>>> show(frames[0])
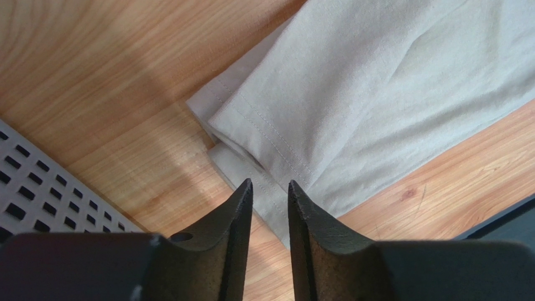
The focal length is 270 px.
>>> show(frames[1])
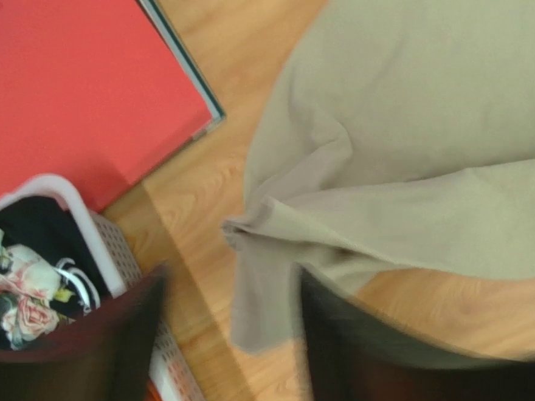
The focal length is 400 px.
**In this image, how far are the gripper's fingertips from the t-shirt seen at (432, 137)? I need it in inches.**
11.0 inches

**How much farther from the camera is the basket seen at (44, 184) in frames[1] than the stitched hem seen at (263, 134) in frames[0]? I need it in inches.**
7.1 inches

